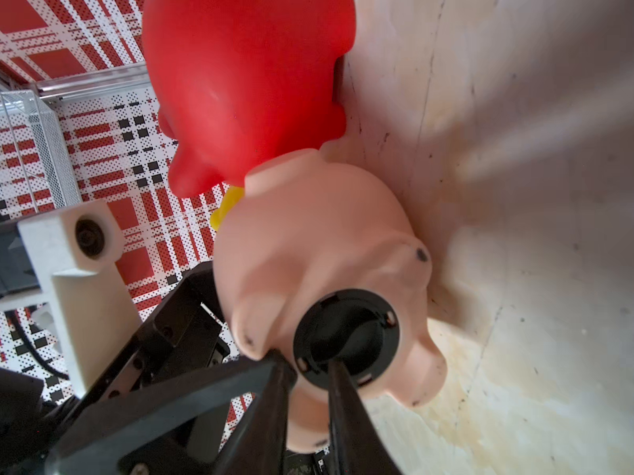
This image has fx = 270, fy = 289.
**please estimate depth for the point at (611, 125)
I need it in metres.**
Roughly 0.062 m

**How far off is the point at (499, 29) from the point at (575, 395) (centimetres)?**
Roughly 10.7 cm

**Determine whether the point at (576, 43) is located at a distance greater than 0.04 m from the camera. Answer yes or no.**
Yes

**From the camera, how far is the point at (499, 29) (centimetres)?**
Roughly 7.6 cm

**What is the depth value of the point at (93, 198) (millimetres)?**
Roughly 591 mm

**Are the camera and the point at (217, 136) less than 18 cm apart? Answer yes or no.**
Yes

